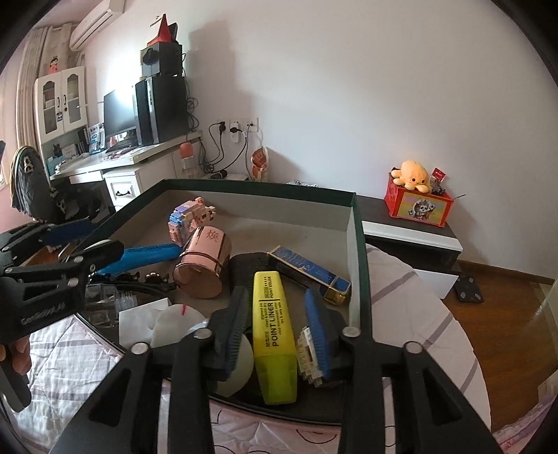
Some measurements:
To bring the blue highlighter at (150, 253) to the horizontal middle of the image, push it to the right.
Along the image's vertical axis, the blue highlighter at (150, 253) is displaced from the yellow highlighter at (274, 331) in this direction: up.
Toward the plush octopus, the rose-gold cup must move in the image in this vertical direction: up.
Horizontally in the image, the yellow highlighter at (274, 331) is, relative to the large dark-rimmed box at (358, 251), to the left.
